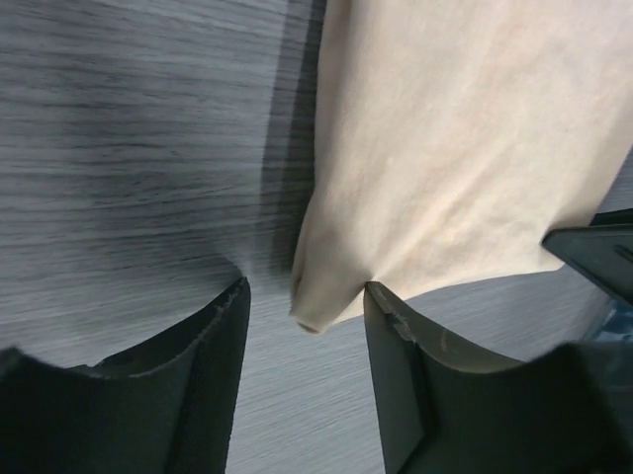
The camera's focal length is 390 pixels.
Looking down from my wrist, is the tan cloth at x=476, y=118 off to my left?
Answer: no
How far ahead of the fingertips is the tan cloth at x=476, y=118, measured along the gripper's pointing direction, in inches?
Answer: 2.1
